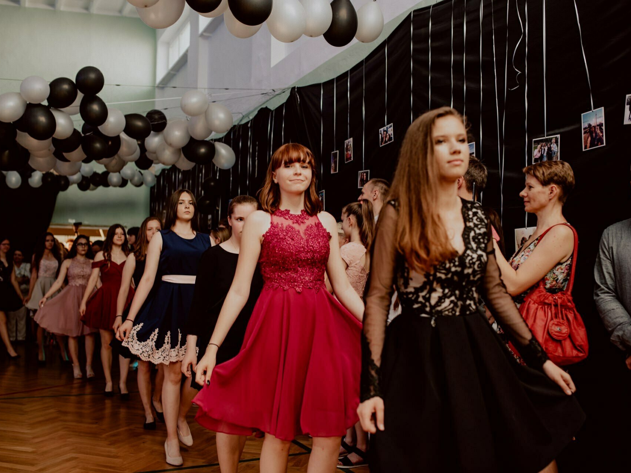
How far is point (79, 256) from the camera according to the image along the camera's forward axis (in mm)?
6938

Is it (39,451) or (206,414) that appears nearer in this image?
(206,414)

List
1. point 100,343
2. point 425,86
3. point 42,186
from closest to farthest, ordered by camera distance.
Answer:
point 425,86 → point 100,343 → point 42,186

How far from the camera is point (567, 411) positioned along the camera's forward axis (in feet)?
5.26

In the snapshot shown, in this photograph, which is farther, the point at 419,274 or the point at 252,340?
the point at 252,340

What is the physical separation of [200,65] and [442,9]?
23.8ft

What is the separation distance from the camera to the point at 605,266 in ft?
8.68

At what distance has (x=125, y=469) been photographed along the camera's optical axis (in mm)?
3325

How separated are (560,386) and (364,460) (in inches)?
86.1

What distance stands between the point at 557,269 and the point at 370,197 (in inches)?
63.4

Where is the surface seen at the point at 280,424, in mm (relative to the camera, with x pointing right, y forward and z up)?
(-130, 2075, -699)

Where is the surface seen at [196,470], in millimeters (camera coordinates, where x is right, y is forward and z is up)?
(-705, 3313, -1392)

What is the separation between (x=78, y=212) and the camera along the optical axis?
14.3 meters

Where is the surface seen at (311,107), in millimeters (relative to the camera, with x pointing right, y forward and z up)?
(-48, 6293, 1453)

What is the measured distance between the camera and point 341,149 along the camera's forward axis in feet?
18.8

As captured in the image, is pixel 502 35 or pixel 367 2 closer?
pixel 502 35

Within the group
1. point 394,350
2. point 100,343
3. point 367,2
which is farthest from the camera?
point 100,343

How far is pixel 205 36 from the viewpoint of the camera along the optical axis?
34.6 feet

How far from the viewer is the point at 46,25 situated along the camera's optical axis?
1324 centimetres

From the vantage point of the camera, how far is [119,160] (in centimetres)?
775

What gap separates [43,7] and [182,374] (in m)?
12.5

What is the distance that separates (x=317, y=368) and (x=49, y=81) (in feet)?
42.9

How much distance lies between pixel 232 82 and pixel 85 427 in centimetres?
645
